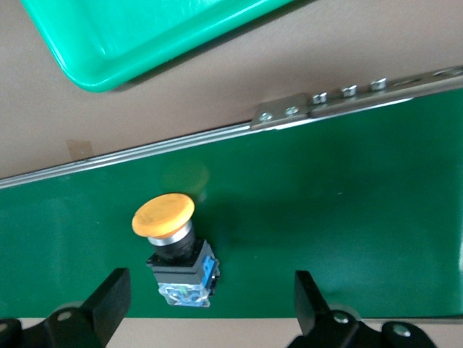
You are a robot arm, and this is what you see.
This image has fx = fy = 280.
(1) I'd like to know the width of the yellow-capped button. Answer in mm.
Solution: 40 mm
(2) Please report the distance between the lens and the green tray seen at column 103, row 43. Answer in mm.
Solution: 224 mm
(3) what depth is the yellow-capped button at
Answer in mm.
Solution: 172 mm
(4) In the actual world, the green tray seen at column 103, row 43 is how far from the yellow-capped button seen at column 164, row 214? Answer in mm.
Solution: 154 mm
